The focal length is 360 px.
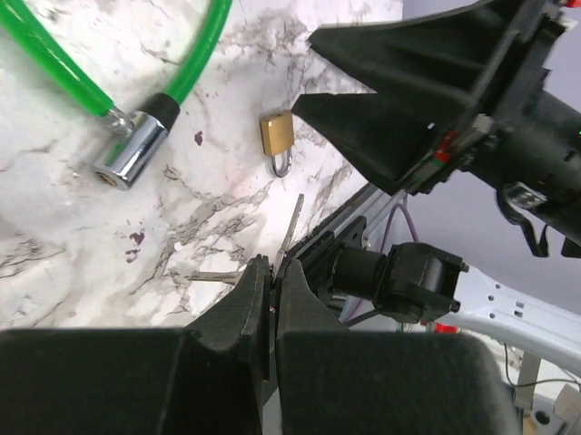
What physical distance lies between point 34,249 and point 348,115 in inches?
7.39

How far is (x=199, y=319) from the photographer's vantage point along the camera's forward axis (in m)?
0.084

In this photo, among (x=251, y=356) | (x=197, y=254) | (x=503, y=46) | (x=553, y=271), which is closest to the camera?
(x=251, y=356)

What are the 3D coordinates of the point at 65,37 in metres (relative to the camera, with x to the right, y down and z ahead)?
(-0.108, -0.087, 0.166)

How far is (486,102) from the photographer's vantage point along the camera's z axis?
17.6 centimetres

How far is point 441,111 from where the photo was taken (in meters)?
0.155

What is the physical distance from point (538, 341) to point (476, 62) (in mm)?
322

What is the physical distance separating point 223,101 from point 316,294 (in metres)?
0.253

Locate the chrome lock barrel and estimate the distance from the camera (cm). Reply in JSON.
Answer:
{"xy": [132, 152], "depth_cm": 18.7}

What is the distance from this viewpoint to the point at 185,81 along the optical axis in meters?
0.214

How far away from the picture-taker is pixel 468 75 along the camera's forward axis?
0.521ft

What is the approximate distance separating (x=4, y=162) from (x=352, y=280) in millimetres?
358

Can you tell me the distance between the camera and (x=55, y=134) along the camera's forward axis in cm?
17.0

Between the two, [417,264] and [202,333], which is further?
[417,264]

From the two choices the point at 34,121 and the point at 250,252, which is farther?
the point at 250,252

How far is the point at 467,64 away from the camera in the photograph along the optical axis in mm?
158

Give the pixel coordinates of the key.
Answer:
(292,225)

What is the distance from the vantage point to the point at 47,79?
0.163 metres

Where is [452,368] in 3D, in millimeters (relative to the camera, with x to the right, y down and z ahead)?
(14, 13, 32)
